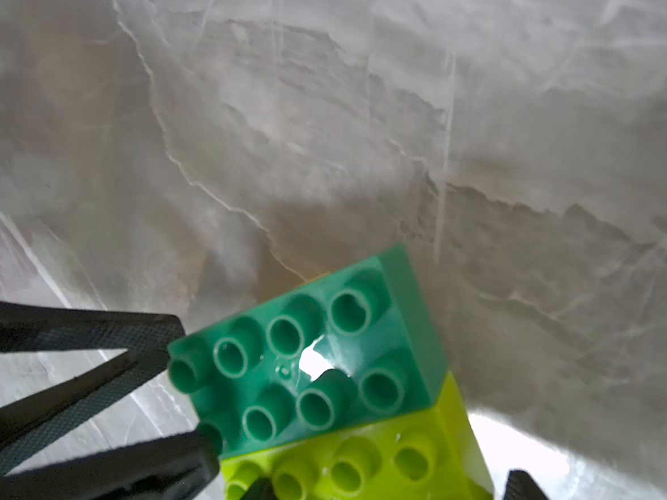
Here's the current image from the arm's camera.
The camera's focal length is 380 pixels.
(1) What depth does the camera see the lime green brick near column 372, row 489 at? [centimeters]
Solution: 8.2 cm
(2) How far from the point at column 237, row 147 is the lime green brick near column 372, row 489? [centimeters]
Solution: 10.4 cm
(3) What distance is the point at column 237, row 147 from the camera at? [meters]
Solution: 0.133 m
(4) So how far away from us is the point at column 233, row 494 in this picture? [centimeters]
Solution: 9.9 cm
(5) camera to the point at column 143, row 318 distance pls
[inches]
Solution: 4.9 in
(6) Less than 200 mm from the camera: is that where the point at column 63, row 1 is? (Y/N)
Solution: Y
